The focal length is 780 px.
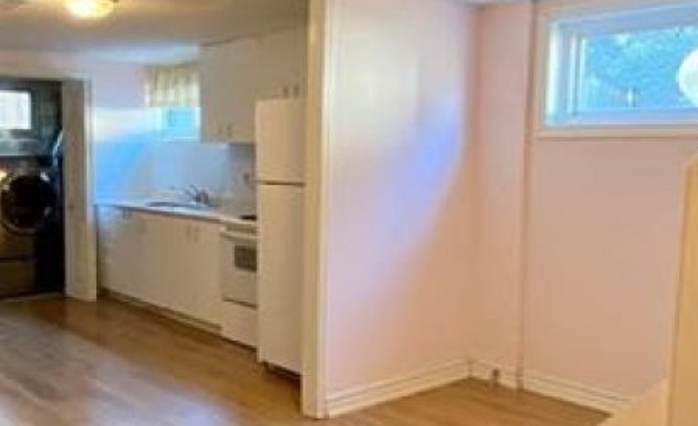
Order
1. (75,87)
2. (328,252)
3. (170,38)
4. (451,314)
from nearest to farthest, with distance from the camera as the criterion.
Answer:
1. (328,252)
2. (451,314)
3. (170,38)
4. (75,87)

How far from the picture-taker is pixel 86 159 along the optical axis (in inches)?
256

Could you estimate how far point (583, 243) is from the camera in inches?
168

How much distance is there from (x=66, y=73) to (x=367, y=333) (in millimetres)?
3804

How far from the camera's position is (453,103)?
14.6ft

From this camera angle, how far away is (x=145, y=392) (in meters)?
4.12

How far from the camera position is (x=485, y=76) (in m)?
4.57

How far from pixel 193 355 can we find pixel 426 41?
7.96 feet

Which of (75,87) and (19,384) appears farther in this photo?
(75,87)

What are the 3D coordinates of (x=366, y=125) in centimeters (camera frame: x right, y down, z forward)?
(7, -44, 393)

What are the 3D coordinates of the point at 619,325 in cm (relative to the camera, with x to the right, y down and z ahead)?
(136, 58, 416)

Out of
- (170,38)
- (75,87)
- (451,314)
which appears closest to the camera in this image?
(451,314)

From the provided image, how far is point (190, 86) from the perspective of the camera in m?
6.65

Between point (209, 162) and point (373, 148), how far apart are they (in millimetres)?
2882

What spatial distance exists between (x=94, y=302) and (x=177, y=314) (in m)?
1.09

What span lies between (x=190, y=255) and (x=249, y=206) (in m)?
0.74

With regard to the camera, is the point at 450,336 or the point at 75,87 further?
the point at 75,87

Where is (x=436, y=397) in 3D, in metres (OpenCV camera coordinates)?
(0.46, 1.00, 4.29)

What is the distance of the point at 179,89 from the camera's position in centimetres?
672

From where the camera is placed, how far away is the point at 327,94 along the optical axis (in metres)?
3.73

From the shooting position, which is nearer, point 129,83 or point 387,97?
point 387,97

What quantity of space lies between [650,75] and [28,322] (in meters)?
4.48

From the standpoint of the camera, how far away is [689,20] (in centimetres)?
396
